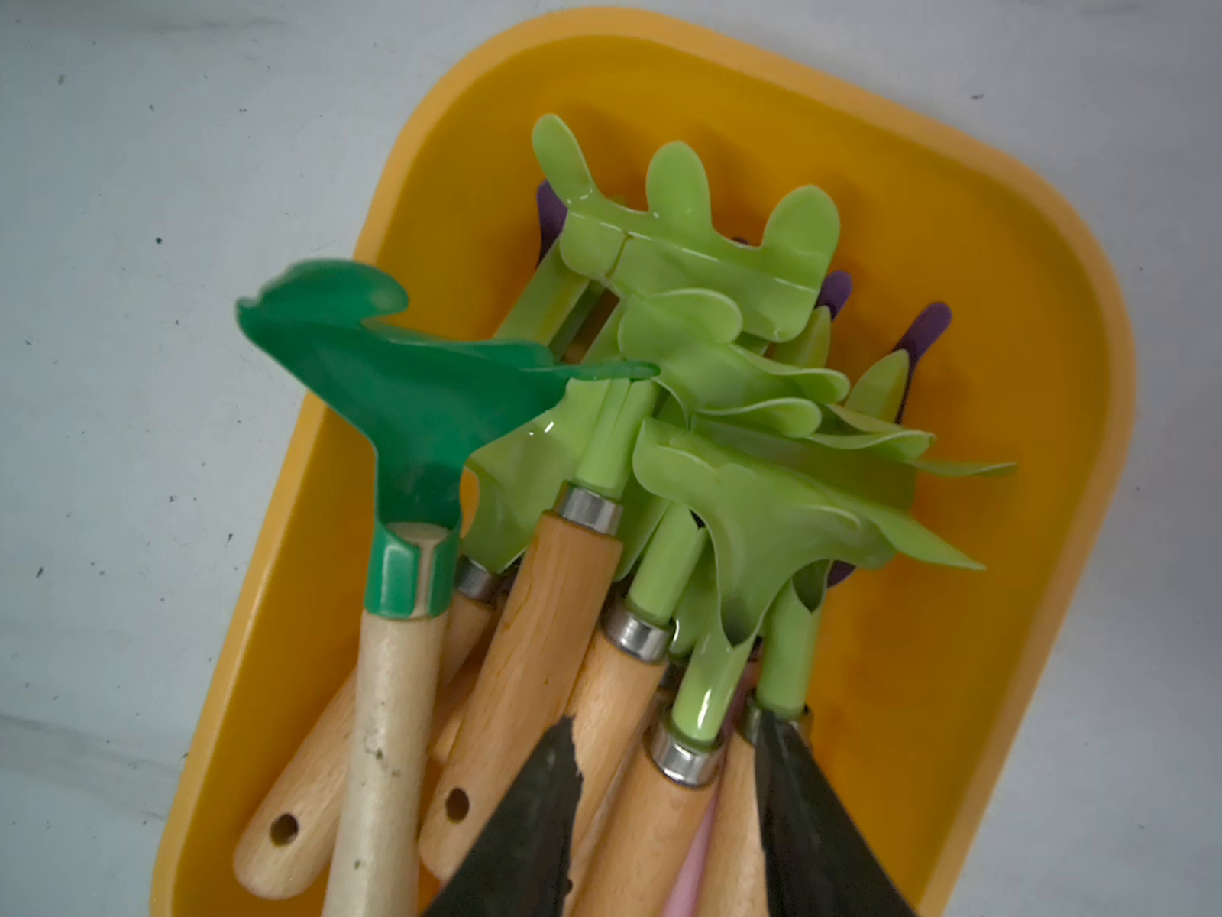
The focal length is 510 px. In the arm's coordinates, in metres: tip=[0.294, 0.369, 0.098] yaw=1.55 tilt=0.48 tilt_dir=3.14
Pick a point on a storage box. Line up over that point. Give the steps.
Storage box: at (1010, 261)
Where the gripper would land: (677, 679)
Gap right in the image ~ 0.072 m
Gap up in the image ~ 0.092 m
Image right, in the arm's axes = (cos(yaw), sin(yaw)) = (cos(1.55), sin(1.55)) = (0.021, 1.000)
Image up, in the arm's axes = (-sin(yaw), cos(yaw)) = (-1.000, 0.021)
Move = gap right * image right + gap up * image up = 0.072 * (0.021, 1.000) + 0.092 * (-1.000, 0.021) = (-0.090, 0.074) m
Goal = tip + move = (0.294, 0.369) + (-0.090, 0.074) = (0.204, 0.443) m
Length of the move = sqrt((-0.090)**2 + 0.074**2) = 0.117 m
Lined up before moving (within 0.02 m)? 0.117 >= 0.02, so no
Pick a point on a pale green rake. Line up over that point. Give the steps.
Pale green rake: at (749, 509)
Where the gripper would land: (677, 679)
Gap right in the image ~ 0.016 m
Gap up in the image ~ 0.040 m
Image right, in the arm's axes = (cos(yaw), sin(yaw)) = (cos(1.55), sin(1.55)) = (0.021, 1.000)
Image up, in the arm's axes = (-sin(yaw), cos(yaw)) = (-1.000, 0.021)
Move = gap right * image right + gap up * image up = 0.016 * (0.021, 1.000) + 0.040 * (-1.000, 0.021) = (-0.040, 0.017) m
Goal = tip + move = (0.294, 0.369) + (-0.040, 0.017) = (0.254, 0.386) m
Length of the move = sqrt((-0.040)**2 + 0.017**2) = 0.043 m
Lined up before moving (within 0.02 m)? 0.043 >= 0.02, so no
